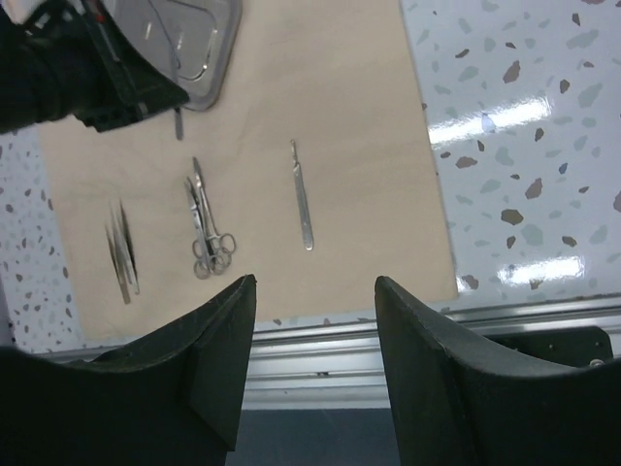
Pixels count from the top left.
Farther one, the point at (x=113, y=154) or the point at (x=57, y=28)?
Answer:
the point at (x=113, y=154)
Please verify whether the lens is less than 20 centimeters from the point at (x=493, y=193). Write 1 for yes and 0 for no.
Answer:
0
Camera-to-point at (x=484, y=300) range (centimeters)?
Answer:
41.0 centimeters
